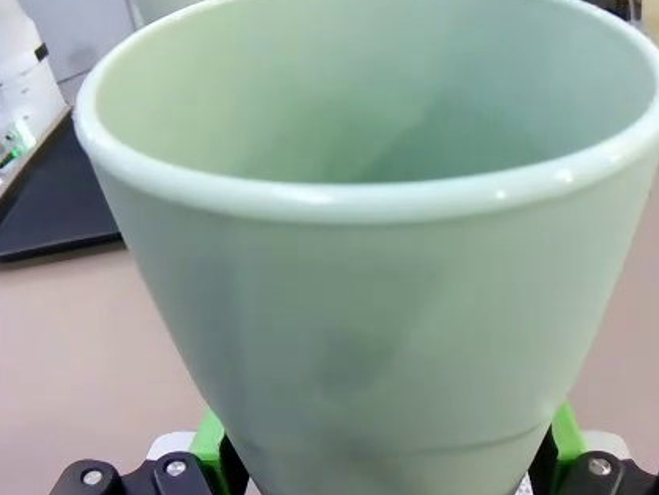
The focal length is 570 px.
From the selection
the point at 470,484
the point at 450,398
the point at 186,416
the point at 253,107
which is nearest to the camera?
the point at 450,398

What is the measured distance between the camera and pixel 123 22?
3998mm

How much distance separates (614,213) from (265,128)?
0.077 metres

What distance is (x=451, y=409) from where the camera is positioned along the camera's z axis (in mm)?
73

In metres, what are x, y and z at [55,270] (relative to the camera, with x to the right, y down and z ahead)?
(-0.199, 0.018, 0.385)

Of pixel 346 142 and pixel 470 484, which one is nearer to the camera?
pixel 470 484

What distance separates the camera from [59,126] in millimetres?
592

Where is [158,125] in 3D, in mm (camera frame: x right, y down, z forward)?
(-30, -21, 96)

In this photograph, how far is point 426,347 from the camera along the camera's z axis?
6.4cm

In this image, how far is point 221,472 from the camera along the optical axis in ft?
0.371

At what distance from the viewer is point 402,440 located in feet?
0.255

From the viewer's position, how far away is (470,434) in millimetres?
79

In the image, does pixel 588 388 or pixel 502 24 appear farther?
pixel 588 388

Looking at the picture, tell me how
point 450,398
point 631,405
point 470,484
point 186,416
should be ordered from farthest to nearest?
point 186,416
point 631,405
point 470,484
point 450,398

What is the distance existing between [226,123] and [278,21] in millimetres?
23

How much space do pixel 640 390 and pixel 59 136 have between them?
602mm

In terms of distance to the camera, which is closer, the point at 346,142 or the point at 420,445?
the point at 420,445

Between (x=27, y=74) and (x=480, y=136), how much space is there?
93.2 cm

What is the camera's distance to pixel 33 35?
83.2 centimetres

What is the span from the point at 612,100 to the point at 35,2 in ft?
15.543

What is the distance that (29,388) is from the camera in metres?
0.296

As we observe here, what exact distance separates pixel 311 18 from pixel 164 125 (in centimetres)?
3.7

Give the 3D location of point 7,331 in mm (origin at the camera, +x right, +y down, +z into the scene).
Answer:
(-217, 57, 340)
